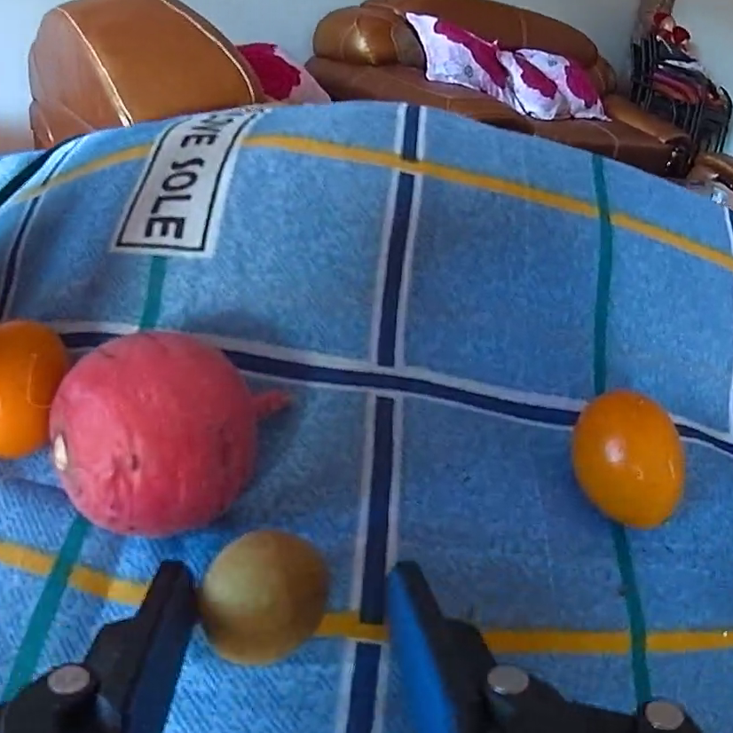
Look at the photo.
(1) If the photo were mistakenly rotated 180 degrees and then flipped top-to-bottom, which side of centre would the blue checked cloth near (481, 279) be on, right or left?
A. left
B. right
Solution: A
(2) Does a rightward nudge carry the blue checked cloth near (481, 279) away from the centre or toward the centre of the image?
A. toward the centre
B. away from the centre
Solution: B
